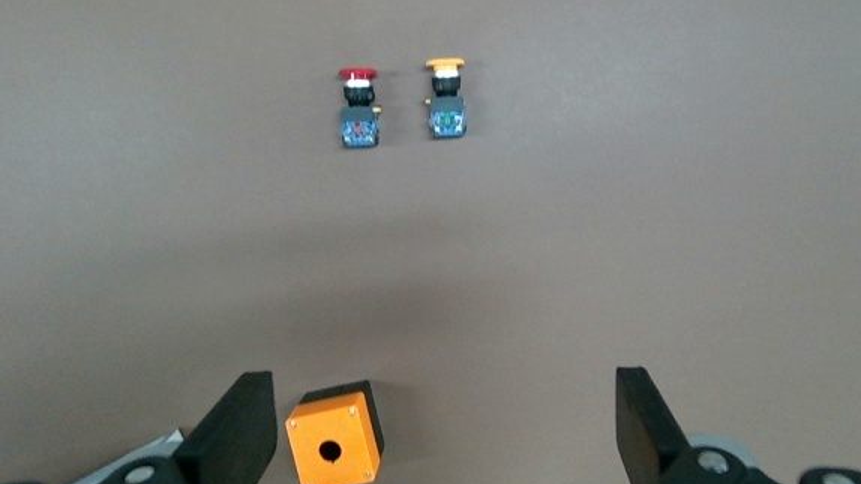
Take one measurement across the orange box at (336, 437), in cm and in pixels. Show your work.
Real size: about 8.7 cm
Endpoints: (292, 448), (379, 428)
Apparent size = sqrt((379 - 292)^2 + (448 - 428)^2) = 89 px
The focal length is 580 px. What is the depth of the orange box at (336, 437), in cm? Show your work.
Distance = focal length * real size / apparent size = 580 * 8.7 / 89 = 56.7 cm
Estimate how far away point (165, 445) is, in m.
0.598
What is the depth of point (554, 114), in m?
0.602
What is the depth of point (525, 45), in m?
0.597
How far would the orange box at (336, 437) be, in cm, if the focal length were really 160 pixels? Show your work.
Distance = focal length * real size / apparent size = 160 * 8.7 / 89 = 15.6 cm
